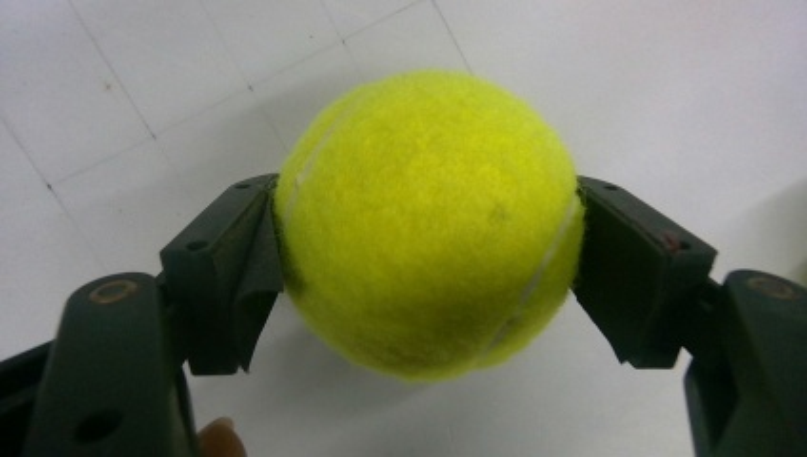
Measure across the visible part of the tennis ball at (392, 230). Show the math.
Real span ≈ 5.1 cm
Edges: (282, 249), (579, 200)
Span in pixels = √((579 - 282)² + (249 - 200)²) = 301 px
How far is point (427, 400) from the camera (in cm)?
13.2
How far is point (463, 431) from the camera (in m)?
0.134
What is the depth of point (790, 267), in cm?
15.1
